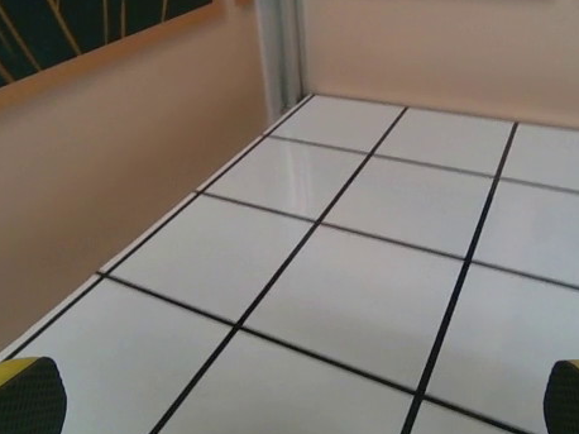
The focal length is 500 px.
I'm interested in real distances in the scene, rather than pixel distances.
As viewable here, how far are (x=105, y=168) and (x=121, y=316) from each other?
117 mm

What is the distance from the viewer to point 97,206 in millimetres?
348

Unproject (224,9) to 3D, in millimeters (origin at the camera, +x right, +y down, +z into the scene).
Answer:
(-59, -190, 451)

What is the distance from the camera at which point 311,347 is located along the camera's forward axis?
0.256 m

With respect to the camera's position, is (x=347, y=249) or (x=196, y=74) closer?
(x=347, y=249)

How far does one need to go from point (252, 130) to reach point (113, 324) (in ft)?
0.896

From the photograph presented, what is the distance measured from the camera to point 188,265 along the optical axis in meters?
0.316

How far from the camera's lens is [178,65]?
1.329ft

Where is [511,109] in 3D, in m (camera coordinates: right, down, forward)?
(0.209, -0.101, 0.462)

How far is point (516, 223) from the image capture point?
1.060 feet

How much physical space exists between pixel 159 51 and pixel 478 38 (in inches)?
11.09

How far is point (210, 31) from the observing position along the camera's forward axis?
435 mm

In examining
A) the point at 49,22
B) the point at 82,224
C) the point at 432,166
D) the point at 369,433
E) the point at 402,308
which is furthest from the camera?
the point at 432,166

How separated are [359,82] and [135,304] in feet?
1.126

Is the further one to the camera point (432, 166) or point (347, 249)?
point (432, 166)

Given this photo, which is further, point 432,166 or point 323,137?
point 323,137

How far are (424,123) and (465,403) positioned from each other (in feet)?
0.934

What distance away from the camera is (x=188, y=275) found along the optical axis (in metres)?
0.309

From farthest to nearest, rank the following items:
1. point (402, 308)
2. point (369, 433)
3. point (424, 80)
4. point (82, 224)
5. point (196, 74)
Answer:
point (424, 80)
point (196, 74)
point (82, 224)
point (402, 308)
point (369, 433)

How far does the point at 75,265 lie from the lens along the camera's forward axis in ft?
1.103

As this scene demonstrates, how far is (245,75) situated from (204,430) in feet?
1.149

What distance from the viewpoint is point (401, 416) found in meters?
0.220

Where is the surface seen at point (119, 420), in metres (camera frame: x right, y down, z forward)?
(-0.077, 0.093, 0.231)
